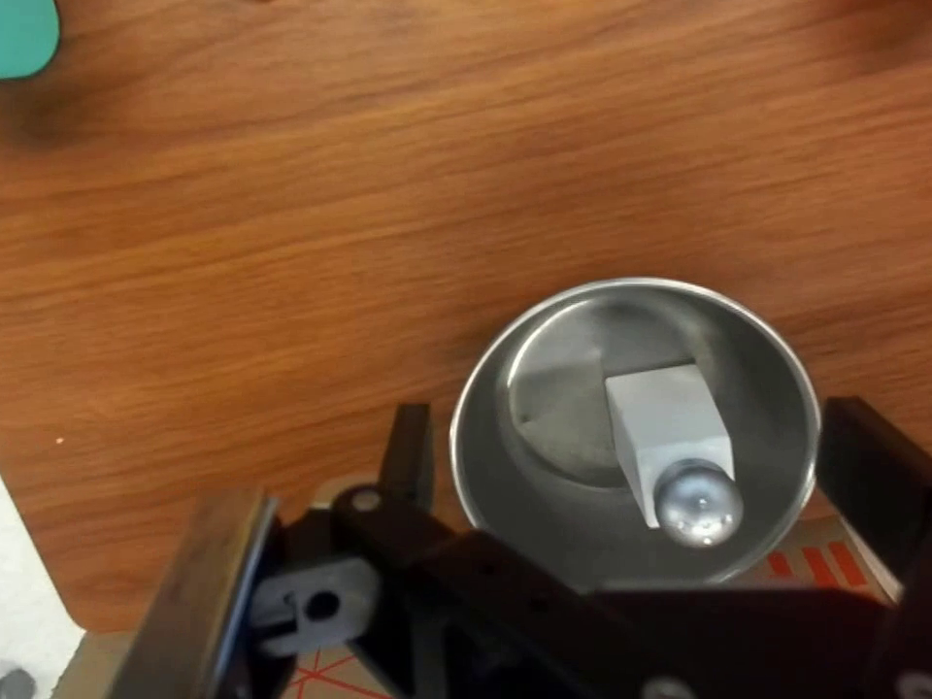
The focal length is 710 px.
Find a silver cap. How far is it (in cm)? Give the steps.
Location: (697, 491)
Opposite edges: (654, 503), (742, 503)
Size in pixels = 742 − 654 = 88 px
True size ≈ 2.6 cm
Depth = focal length × true size / size in pixels = 710 × 2.6 / 88 = 21.0 cm
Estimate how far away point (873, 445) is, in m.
0.140
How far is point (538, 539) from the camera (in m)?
0.271
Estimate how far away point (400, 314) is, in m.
0.271
